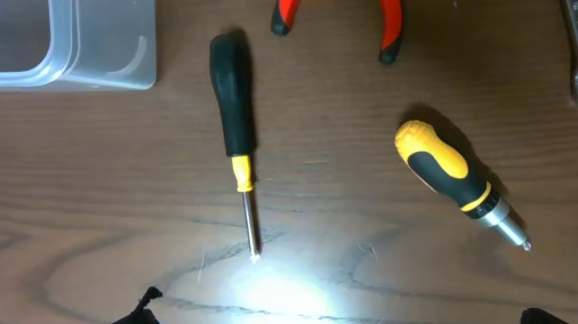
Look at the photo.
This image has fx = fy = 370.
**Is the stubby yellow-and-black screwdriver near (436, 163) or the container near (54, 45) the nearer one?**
the container

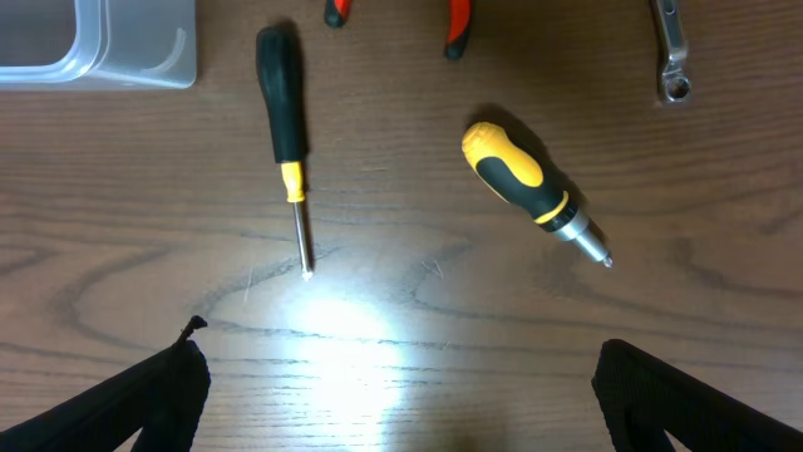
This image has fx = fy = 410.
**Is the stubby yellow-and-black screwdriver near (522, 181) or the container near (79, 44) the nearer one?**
the container

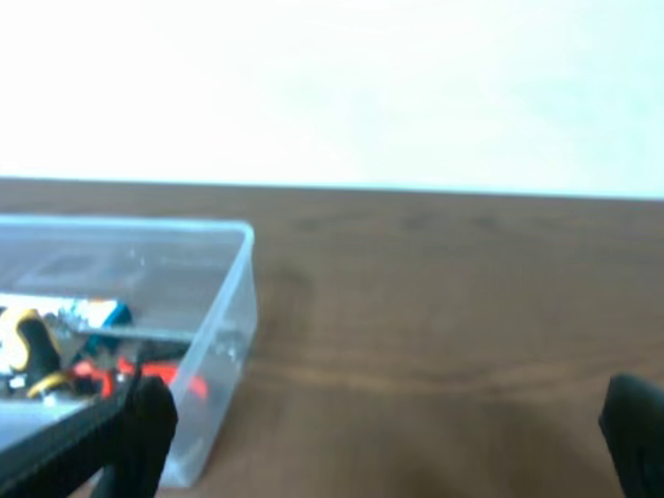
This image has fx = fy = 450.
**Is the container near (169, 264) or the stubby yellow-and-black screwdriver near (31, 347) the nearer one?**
the stubby yellow-and-black screwdriver

